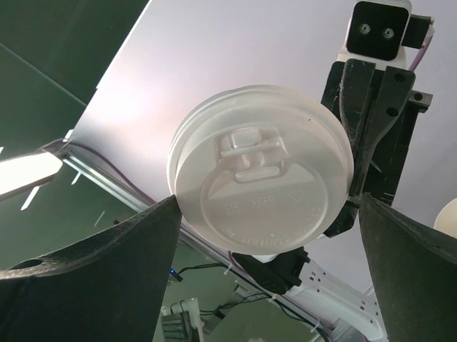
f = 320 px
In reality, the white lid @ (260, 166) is 7.8 centimetres wide.
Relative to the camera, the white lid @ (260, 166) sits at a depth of 13.1 centimetres.
